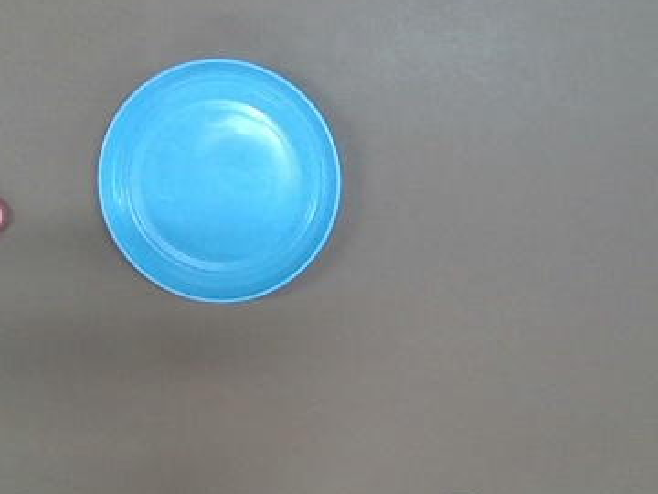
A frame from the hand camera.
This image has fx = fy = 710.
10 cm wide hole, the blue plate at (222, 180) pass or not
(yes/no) No.
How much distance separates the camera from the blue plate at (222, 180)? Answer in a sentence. The z-distance from the camera to the blue plate at (222, 180) is 23.5 in.
